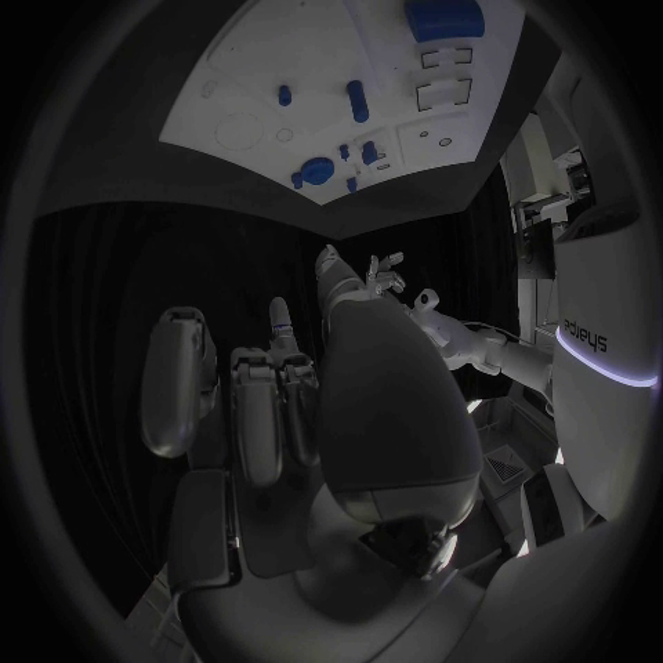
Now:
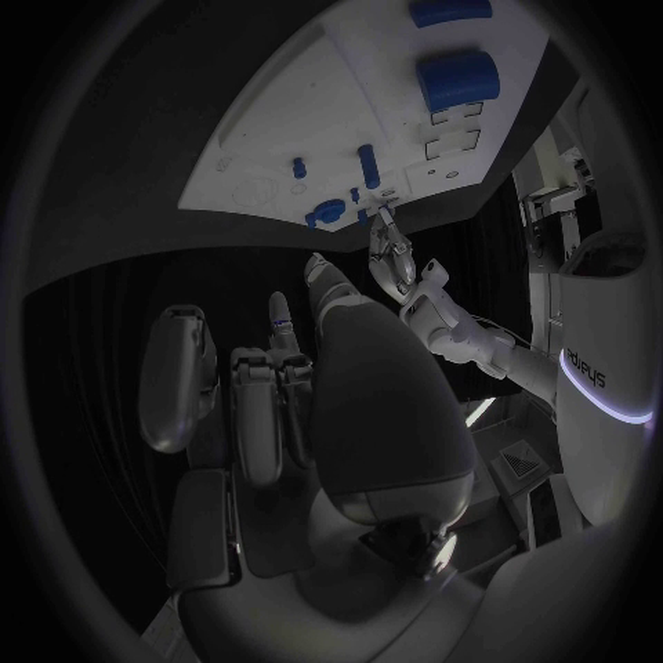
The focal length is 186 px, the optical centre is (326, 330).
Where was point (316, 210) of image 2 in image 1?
[304, 169]
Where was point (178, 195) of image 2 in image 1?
[161, 124]
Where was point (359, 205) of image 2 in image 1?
[349, 169]
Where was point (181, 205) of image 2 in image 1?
[162, 136]
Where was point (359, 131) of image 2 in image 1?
[349, 64]
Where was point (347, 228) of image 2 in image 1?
[336, 202]
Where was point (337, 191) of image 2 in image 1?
[326, 146]
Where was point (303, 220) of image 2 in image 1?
[289, 181]
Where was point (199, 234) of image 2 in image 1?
[180, 181]
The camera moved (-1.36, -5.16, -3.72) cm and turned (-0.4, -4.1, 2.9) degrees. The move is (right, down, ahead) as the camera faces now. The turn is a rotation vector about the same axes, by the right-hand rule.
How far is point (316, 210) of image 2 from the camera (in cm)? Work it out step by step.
In image 1: (304, 169)
Lens distortion: too large to triangulate
Estimated depth ~ 31.7 cm
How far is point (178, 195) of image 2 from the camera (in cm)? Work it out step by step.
In image 1: (161, 124)
Lens distortion: too large to triangulate
Estimated depth ~ 15.9 cm
